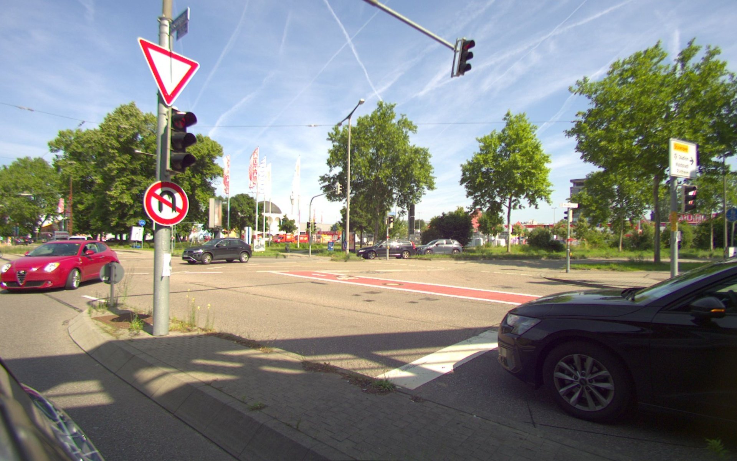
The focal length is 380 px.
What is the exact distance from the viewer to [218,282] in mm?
13527

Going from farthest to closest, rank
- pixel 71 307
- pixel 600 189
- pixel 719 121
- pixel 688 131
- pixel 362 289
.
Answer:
pixel 600 189
pixel 719 121
pixel 688 131
pixel 362 289
pixel 71 307

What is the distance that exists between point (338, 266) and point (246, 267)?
5.31 m

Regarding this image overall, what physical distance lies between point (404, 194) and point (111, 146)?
43.6m

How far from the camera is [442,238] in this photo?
46103 mm

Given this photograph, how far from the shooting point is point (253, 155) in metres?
45.0

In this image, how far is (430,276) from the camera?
16962mm

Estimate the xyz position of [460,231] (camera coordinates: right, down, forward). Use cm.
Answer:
(1179, 20, 4639)

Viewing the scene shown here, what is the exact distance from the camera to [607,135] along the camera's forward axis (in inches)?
806

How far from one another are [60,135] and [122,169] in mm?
23958

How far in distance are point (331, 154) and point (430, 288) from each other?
2606cm

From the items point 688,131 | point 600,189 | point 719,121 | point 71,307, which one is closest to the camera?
point 71,307

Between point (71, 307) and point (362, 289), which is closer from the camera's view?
point (71, 307)

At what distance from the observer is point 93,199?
7125 cm

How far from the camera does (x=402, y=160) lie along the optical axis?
1288 inches

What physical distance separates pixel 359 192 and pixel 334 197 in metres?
2.67

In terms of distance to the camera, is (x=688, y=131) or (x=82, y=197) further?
(x=82, y=197)

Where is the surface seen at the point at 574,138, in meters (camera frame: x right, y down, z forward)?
(14.44, -5.99, 26.11)

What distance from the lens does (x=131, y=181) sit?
60.9 metres

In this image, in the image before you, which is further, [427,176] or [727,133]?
[427,176]

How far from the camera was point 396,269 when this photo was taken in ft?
69.9

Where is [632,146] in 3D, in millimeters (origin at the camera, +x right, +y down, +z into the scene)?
(13637, -4060, 19397)

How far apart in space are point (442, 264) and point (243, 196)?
4677 cm
